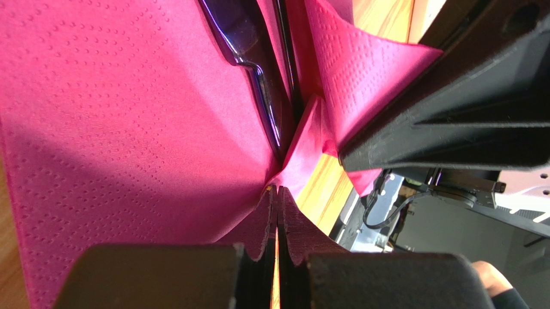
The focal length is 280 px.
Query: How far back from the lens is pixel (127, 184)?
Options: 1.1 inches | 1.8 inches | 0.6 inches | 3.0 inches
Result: 3.0 inches
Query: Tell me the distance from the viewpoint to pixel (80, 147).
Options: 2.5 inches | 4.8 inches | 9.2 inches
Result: 2.5 inches
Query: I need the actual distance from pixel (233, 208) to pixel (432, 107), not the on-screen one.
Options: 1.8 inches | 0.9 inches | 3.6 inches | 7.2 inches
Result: 3.6 inches
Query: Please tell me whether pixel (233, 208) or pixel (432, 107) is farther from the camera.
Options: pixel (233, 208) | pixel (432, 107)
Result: pixel (233, 208)
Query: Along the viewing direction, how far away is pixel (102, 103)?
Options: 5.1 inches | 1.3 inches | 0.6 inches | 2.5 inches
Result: 2.5 inches
